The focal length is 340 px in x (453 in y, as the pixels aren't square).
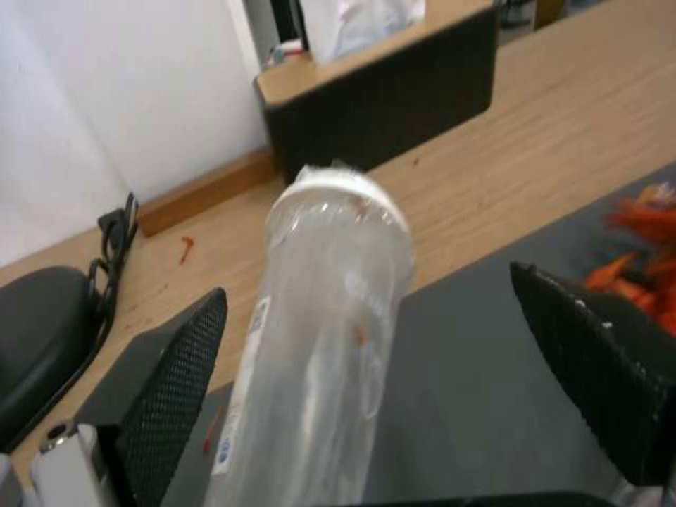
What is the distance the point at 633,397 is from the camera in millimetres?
71

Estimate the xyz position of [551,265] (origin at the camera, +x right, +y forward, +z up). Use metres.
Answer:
(0.151, 0.239, -0.005)

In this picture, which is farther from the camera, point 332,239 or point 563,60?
point 563,60

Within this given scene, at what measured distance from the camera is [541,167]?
0.302 metres

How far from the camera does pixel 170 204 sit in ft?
1.226

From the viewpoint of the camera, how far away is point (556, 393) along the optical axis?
0.187 meters

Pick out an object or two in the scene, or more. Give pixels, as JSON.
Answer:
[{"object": "clear plastic cup", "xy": [316, 351]}]

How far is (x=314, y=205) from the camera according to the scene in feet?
0.640

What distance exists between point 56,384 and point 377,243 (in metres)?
0.282

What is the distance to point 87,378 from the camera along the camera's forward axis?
0.941ft

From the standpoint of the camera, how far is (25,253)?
40.6 centimetres

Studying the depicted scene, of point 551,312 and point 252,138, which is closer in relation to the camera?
point 551,312

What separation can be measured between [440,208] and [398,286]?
0.139m

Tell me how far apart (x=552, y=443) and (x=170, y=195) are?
1.231 feet

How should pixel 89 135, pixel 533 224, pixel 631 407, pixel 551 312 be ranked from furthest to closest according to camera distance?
pixel 89 135
pixel 533 224
pixel 551 312
pixel 631 407

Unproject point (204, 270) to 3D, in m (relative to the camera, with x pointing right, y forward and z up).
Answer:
(-0.131, 0.338, -0.010)

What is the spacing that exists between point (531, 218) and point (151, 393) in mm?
279

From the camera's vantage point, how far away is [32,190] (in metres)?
0.377
